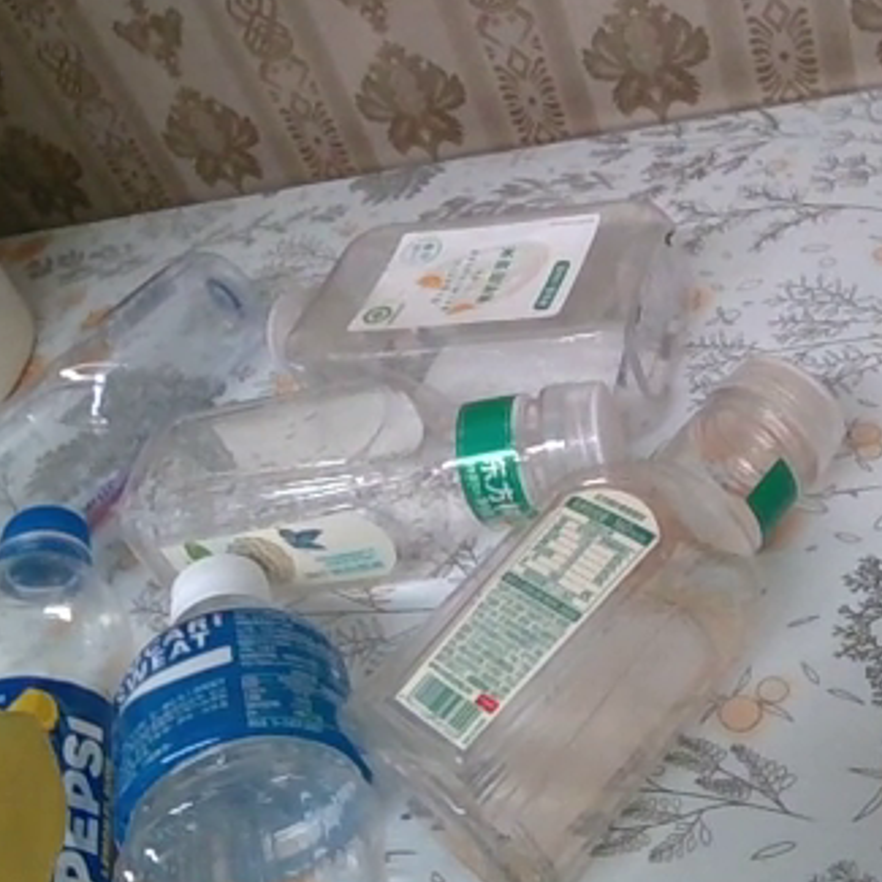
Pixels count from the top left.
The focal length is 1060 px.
**With left and right reversed by mistake, which of the Pocari Sweat bottle at column 248, row 801 or the squarish bottle at column 525, row 712 would be picked as 'the one on the left'?**
The squarish bottle

**Dragging the Pocari Sweat bottle at column 248, row 801 to the right in the image: toward the centre or away from the centre?**
Toward the centre

